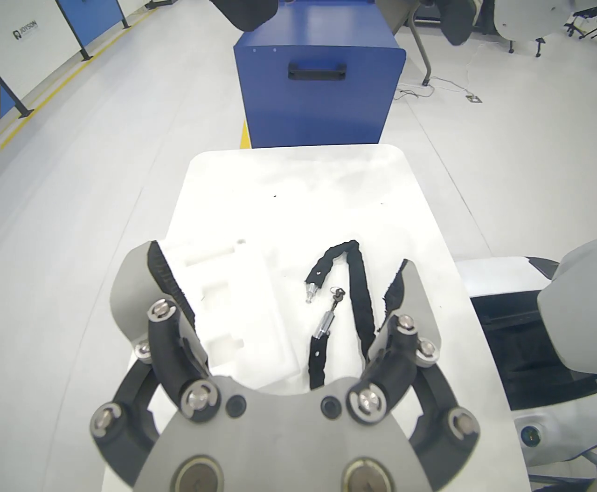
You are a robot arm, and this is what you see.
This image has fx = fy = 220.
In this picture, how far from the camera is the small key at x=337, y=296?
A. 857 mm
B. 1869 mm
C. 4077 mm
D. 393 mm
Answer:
D
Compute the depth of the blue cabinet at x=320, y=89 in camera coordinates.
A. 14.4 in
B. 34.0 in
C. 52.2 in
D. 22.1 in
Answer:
D
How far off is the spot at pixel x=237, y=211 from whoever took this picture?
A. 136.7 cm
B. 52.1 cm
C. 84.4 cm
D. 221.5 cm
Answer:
B
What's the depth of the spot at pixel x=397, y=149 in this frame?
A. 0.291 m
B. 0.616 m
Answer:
B
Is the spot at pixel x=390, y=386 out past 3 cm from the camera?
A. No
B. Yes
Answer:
B
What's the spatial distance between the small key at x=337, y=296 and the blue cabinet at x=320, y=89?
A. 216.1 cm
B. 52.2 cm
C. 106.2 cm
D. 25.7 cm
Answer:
B
